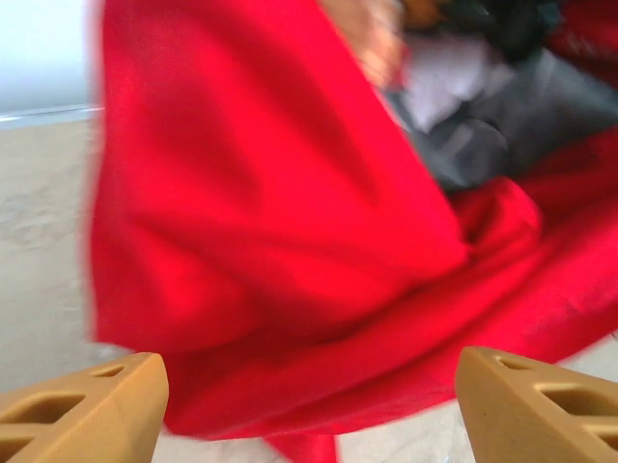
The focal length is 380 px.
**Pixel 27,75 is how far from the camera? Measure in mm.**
527

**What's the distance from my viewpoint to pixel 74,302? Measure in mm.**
361

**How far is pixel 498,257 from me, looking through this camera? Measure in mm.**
128

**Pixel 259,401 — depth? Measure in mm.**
144

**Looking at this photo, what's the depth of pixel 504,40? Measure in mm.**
136

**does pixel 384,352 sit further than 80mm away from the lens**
Yes.

